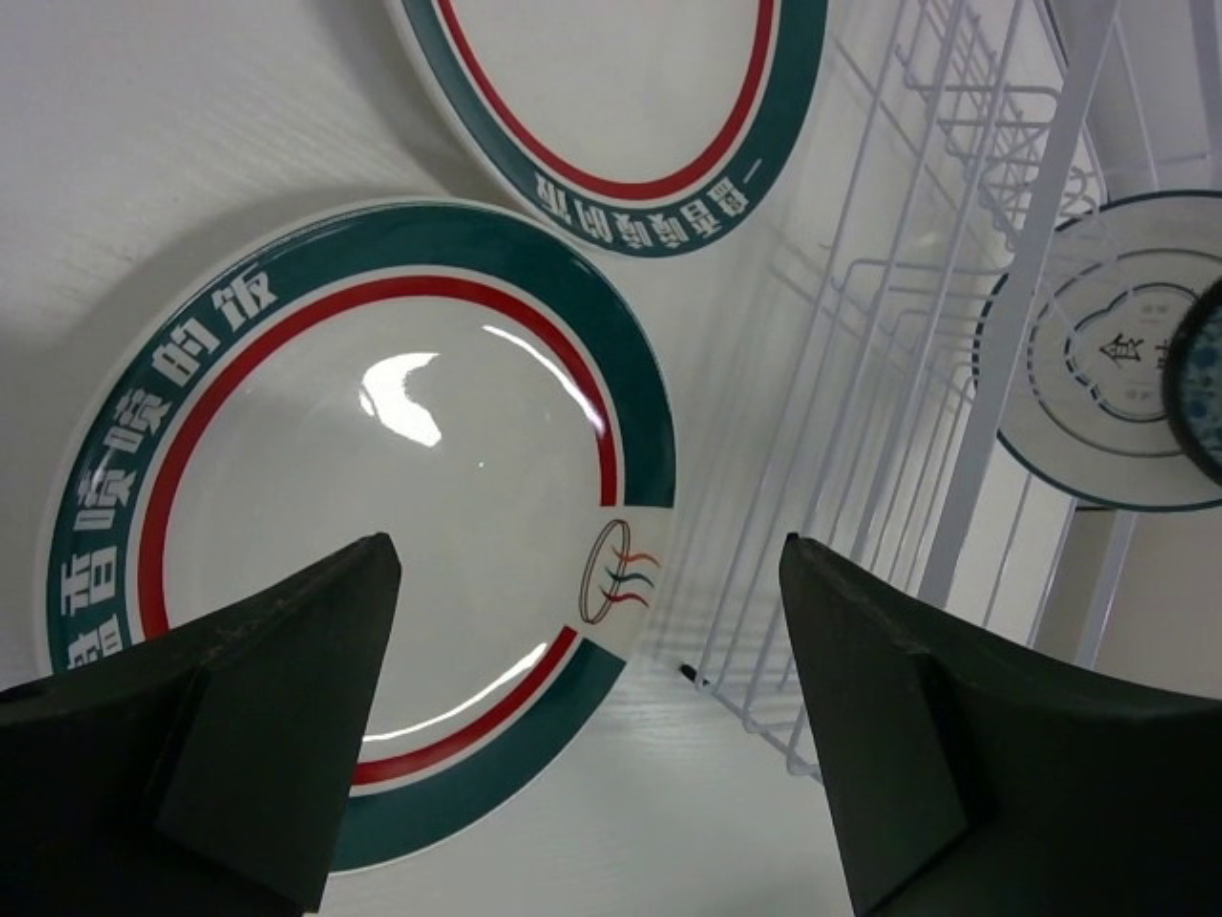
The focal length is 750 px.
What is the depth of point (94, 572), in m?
0.160
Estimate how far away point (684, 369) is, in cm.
31.2
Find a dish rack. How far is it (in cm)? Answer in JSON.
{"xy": [871, 457], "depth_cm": 45.0}
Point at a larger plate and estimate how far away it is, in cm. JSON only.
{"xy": [417, 371], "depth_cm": 22.1}
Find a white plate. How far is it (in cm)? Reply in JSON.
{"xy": [1083, 421], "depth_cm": 45.4}
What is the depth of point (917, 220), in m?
0.435
